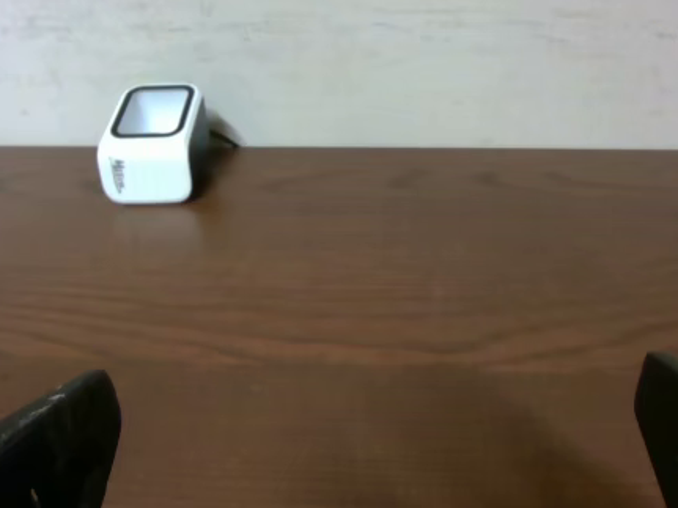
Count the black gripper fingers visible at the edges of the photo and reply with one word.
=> Two
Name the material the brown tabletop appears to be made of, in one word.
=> Wood
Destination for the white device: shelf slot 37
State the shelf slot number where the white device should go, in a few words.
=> Shelf slot 37
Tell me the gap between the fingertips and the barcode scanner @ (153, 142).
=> around 44.7 centimetres
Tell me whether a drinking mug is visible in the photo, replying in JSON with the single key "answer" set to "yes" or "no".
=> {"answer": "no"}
